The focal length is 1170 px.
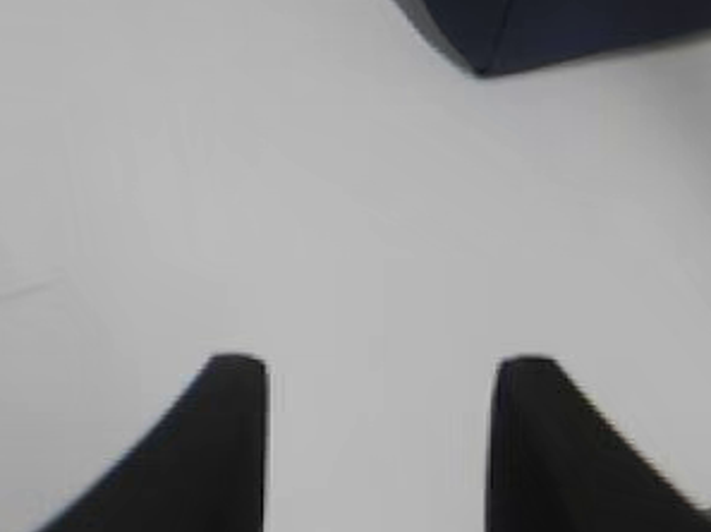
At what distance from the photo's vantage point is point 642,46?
511mm

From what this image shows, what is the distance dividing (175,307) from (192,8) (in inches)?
6.11

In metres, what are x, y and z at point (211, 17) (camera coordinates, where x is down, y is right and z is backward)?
(-0.108, -0.063, -0.509)

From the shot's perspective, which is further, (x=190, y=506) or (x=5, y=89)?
(x=5, y=89)

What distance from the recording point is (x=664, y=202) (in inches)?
18.15

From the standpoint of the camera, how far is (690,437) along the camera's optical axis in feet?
1.325

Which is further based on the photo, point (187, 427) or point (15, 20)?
point (15, 20)

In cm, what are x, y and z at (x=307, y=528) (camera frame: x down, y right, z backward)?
(8.2, -1.5, -38.0)

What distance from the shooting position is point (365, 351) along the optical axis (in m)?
0.418

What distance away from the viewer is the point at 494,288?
0.435 meters

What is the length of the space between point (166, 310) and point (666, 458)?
0.590ft

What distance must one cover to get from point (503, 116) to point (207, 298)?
14.8 cm

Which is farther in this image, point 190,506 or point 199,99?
point 199,99

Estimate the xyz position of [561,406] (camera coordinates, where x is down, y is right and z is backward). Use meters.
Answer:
(0.013, 0.019, -0.108)

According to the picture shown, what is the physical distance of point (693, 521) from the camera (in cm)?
8.9

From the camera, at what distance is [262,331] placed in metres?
0.420

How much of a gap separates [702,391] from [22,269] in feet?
0.806

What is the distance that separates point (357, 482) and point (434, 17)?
0.702 feet

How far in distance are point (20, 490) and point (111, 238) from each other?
100 mm

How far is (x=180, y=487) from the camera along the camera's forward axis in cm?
9.1

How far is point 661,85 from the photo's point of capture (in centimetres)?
49.8
